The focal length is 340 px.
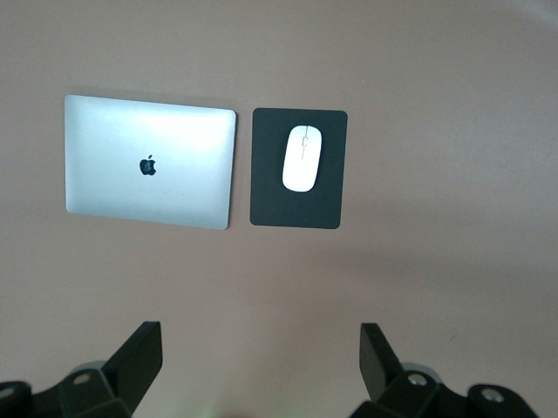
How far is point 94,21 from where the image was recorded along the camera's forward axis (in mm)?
571

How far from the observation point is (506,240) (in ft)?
1.998

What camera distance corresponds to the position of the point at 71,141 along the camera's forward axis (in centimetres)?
60.2

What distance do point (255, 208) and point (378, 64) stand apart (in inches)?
12.82

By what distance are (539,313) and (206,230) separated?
25.34 inches

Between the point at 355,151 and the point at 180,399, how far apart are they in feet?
1.981

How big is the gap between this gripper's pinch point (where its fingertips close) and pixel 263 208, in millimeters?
456

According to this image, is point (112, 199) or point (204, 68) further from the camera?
point (112, 199)

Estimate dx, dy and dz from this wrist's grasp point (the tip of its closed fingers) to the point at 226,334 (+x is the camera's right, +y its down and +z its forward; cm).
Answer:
(-9.8, 17.7, 49.6)

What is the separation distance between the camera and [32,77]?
589mm

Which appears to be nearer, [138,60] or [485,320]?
[138,60]

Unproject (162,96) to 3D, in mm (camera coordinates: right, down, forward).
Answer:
(-208, -204, 587)

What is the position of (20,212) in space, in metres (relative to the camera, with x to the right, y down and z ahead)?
(-0.494, 0.000, 0.632)

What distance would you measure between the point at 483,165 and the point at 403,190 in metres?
0.145

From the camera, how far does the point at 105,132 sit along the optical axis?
596 mm

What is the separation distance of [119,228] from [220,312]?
0.814ft

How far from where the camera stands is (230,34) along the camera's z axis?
1.859ft

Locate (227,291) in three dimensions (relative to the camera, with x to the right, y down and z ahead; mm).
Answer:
(-102, 150, 644)

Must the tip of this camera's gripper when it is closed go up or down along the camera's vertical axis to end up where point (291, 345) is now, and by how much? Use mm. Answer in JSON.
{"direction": "down", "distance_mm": 197}

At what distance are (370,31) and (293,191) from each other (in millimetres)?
296

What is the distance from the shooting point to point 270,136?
0.592 meters

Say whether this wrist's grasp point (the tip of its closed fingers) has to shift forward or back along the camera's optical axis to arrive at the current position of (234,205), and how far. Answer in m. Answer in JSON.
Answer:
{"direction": "forward", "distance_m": 0.452}

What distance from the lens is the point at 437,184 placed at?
597 mm

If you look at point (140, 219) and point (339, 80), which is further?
point (140, 219)

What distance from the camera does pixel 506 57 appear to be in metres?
0.558
